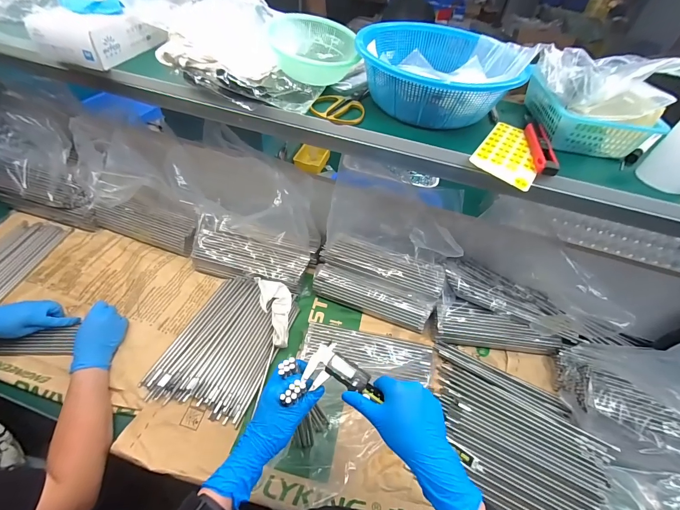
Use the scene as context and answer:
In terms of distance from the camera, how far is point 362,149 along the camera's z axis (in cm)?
61.2

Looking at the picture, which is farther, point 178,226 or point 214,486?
point 178,226

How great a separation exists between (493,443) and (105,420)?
0.724 meters

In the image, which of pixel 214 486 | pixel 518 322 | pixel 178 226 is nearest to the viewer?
pixel 214 486

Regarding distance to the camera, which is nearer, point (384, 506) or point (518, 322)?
point (384, 506)

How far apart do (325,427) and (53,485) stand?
434mm

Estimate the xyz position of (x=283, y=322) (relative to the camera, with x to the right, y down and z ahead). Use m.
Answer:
(-0.124, 0.149, 0.704)

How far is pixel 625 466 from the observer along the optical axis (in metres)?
0.592

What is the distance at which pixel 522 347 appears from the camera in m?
0.750

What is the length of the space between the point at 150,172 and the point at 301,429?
624 millimetres

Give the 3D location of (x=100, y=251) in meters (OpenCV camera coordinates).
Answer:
(-0.626, -0.010, 0.840)

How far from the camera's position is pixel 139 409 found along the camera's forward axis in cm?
60.9

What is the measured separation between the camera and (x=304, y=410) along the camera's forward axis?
407 mm

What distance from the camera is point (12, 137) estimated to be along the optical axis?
2.905ft

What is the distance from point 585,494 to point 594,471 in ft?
0.142

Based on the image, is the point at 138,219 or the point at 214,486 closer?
the point at 214,486

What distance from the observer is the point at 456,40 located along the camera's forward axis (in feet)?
2.011

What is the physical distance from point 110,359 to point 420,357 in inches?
25.20

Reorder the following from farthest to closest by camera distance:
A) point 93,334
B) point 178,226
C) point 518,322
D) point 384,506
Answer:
point 178,226 > point 518,322 > point 93,334 > point 384,506

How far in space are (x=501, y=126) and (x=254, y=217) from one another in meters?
0.497

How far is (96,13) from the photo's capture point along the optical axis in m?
0.566

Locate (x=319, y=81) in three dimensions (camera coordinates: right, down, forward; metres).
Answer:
(-0.035, -0.300, 0.556)

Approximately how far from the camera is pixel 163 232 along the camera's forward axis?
845 mm
